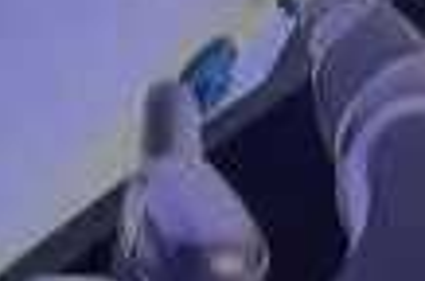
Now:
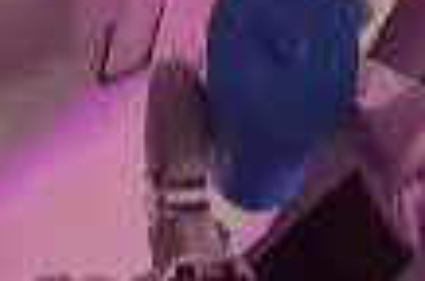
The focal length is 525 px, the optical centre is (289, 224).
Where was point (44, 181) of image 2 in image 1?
out of view
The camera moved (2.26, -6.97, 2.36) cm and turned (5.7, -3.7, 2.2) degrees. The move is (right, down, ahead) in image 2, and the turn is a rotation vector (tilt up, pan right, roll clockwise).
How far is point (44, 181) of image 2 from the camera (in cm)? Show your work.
Match in image 1: out of view, so can't triangulate
Estimated depth ≈ 16.0 cm
